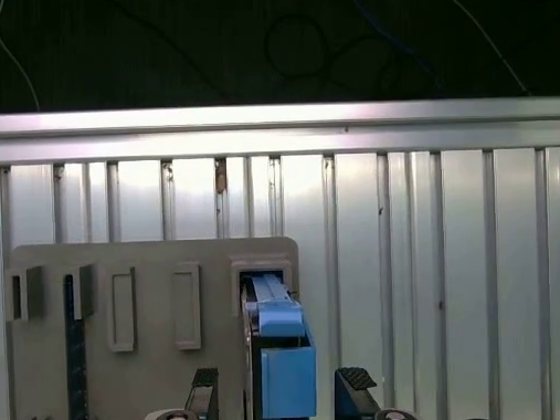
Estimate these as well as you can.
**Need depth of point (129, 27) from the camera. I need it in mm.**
Its depth is about 1115 mm.

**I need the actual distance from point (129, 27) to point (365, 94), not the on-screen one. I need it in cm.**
The distance is about 63.5 cm.

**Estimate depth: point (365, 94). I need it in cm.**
That's 116.4 cm.

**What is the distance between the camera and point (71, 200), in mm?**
309 mm, roughly.

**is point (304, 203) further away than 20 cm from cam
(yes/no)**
Yes.

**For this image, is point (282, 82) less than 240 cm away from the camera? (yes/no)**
Yes.

